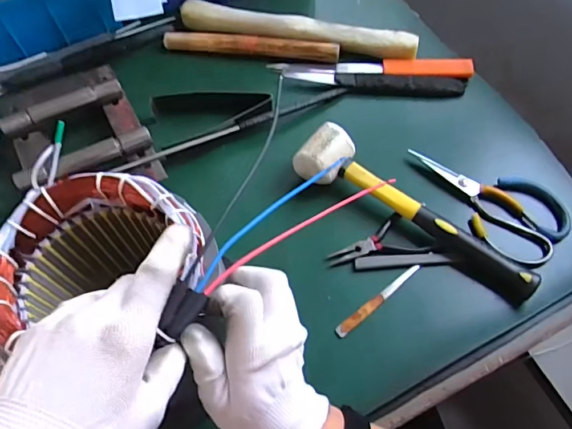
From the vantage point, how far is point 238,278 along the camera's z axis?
0.962 feet

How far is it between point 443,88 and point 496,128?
0.088m

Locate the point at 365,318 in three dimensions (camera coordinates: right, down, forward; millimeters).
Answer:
(81, 105, 434)

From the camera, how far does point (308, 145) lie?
0.490 metres

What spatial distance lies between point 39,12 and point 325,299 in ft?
1.738

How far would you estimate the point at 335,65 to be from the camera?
2.027ft

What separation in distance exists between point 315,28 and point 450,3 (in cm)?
62.5

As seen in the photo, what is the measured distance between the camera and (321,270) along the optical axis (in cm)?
45.6

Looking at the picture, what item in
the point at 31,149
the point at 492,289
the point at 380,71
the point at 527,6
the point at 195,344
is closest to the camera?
the point at 195,344

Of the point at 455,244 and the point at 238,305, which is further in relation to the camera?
the point at 455,244

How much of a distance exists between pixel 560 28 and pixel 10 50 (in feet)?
2.915

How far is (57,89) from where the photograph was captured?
57.3cm

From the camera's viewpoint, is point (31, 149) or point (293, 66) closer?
point (31, 149)

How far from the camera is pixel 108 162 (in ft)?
1.638

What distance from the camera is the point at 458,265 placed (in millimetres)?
458

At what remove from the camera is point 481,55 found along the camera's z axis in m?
1.025

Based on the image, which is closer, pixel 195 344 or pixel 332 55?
pixel 195 344

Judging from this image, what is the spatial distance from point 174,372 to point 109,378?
5.4 centimetres

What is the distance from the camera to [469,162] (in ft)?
1.835

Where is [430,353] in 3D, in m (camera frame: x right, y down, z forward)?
(0.145, 0.139, 0.424)

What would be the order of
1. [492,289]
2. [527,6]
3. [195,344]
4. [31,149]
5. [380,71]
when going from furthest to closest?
[527,6] > [380,71] > [31,149] > [492,289] > [195,344]

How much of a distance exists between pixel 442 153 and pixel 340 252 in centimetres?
21.8

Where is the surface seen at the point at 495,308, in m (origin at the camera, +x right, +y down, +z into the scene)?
(0.220, 0.099, 0.444)
